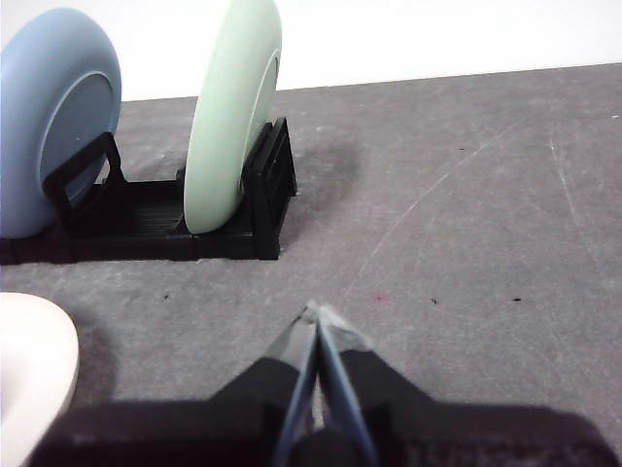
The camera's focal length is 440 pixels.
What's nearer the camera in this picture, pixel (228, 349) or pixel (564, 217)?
pixel (228, 349)
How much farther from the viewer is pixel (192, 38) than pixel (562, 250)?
39.9 centimeters
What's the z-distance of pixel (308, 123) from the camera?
60.7 centimeters
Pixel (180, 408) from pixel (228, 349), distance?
23.6 centimeters
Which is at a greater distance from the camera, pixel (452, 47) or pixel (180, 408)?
pixel (452, 47)
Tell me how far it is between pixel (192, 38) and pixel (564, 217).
62.9 centimeters
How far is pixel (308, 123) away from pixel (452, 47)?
28.0 centimeters
